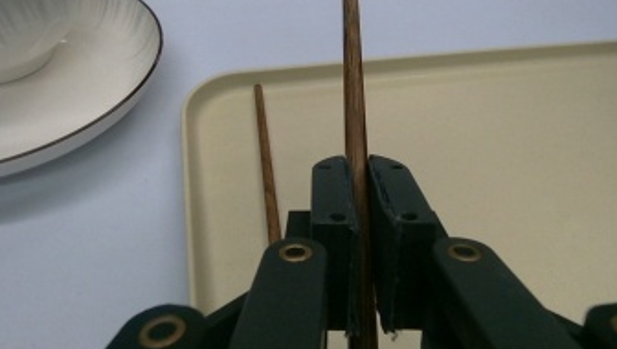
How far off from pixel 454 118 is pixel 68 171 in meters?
0.223

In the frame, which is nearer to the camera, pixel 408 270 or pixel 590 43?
pixel 408 270

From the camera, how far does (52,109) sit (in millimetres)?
228

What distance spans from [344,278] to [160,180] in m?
0.156

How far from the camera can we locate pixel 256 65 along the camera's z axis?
0.275 metres

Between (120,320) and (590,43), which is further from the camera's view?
(590,43)

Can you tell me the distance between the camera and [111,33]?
27.0 cm

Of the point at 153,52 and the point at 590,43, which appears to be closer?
the point at 153,52

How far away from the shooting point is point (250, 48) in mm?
287

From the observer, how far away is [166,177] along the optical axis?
0.210 meters

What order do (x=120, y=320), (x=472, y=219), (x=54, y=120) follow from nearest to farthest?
(x=120, y=320) → (x=472, y=219) → (x=54, y=120)

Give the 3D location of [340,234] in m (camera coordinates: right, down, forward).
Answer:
(0.006, 0.011, 0.077)

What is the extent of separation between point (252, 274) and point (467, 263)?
123 mm

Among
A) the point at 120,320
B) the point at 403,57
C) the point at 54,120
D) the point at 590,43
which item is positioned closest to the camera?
the point at 120,320

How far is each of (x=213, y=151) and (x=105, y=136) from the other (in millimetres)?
63

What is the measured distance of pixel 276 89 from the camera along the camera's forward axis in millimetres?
255

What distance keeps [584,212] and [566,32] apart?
202 mm

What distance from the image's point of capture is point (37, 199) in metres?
0.197

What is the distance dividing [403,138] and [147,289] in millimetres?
157

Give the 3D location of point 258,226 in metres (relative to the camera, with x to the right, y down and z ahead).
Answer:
(-0.024, 0.025, 0.192)

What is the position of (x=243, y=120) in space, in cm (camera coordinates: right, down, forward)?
(-3.8, -3.2, 23.6)

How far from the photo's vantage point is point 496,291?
62mm

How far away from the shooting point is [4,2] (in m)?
0.188
